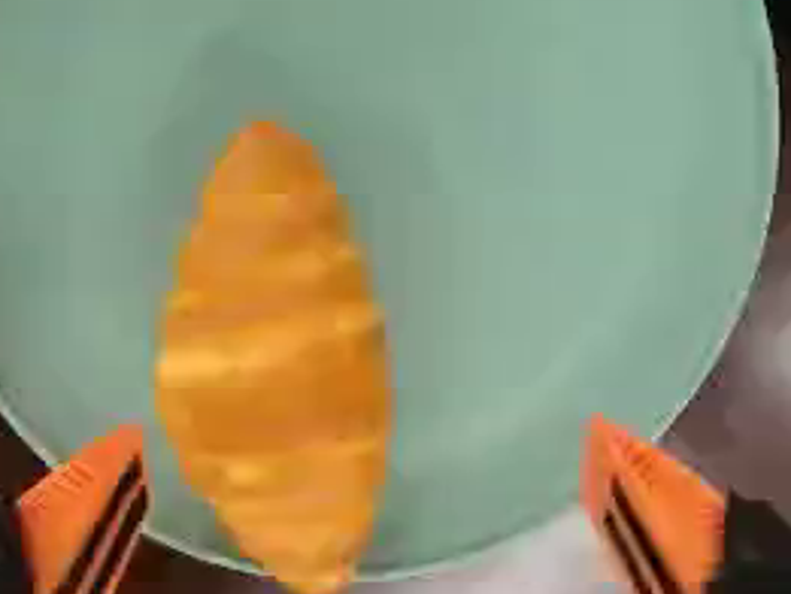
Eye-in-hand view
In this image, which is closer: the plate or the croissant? the croissant
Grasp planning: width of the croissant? 2.5 inches
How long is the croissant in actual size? 5.2 inches
